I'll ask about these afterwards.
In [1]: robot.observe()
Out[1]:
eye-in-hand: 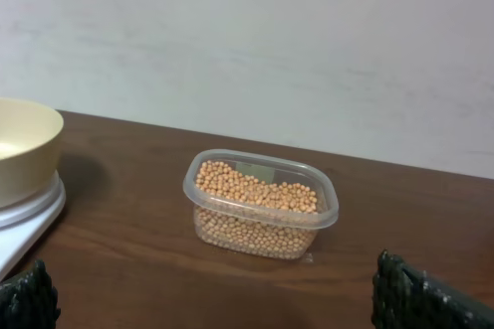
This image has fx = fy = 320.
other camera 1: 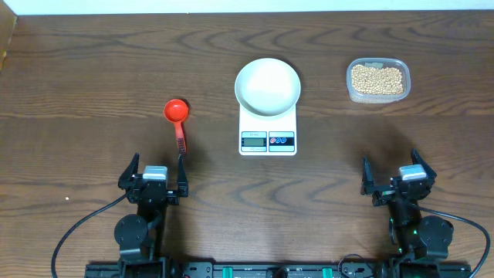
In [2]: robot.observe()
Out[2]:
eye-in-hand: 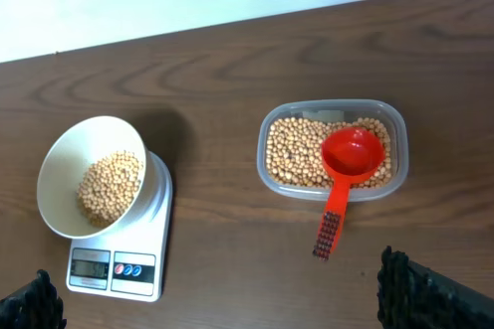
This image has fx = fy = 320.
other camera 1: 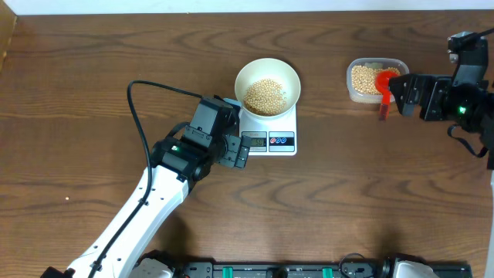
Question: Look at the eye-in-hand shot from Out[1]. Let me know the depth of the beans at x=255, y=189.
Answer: about 36.6 centimetres

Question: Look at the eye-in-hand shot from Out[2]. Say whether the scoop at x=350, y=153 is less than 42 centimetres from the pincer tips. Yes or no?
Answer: yes

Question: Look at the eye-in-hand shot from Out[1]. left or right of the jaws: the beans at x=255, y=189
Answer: right

